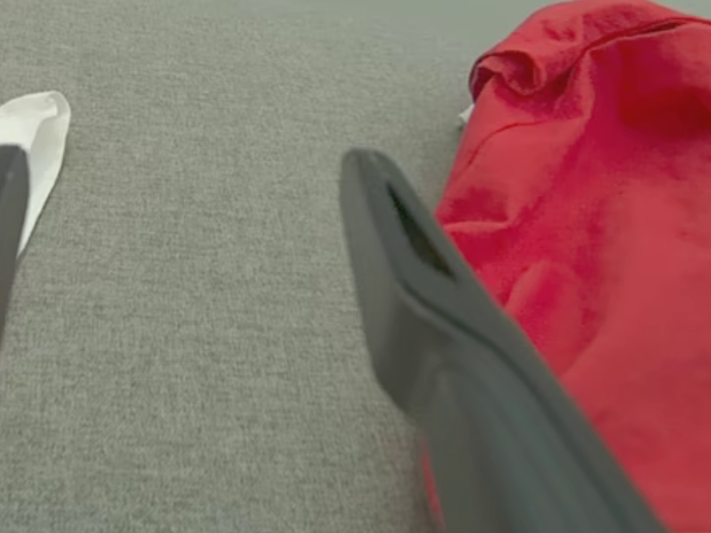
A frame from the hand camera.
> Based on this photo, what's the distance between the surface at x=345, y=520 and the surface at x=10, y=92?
Approximately 0.194 m.
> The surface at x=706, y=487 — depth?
Its depth is about 0.217 m.
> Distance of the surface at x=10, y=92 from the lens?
The depth is 0.282 m.
